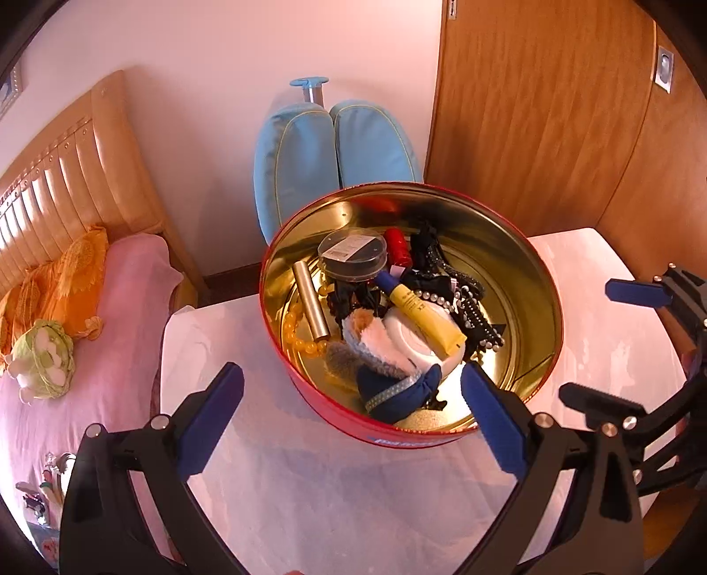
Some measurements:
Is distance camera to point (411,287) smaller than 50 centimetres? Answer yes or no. Yes
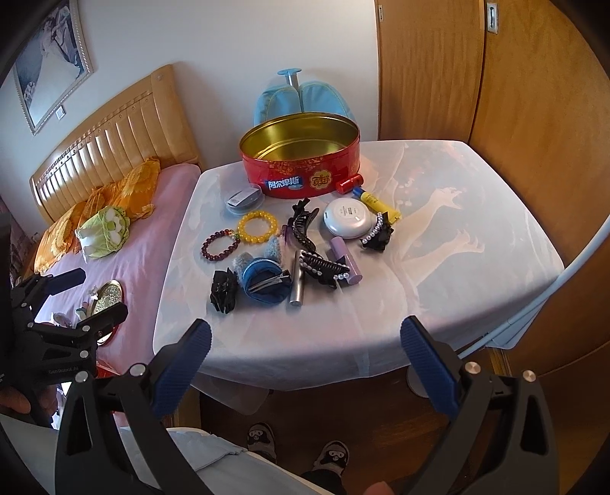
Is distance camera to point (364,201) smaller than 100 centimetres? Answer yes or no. Yes
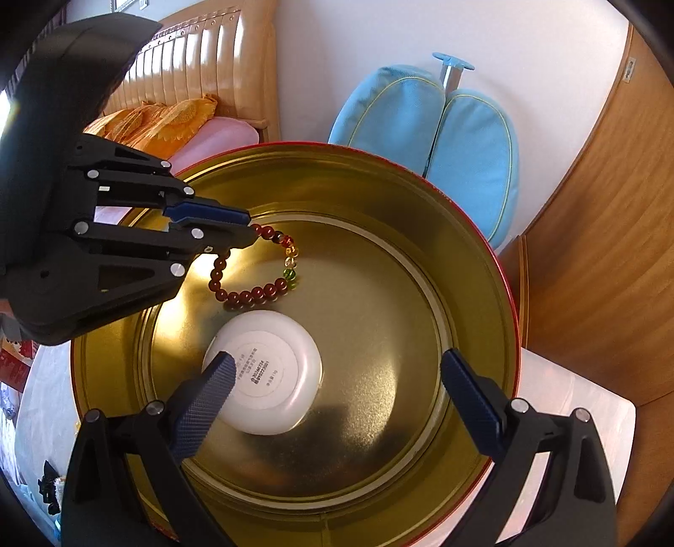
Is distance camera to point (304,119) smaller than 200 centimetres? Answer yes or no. Yes
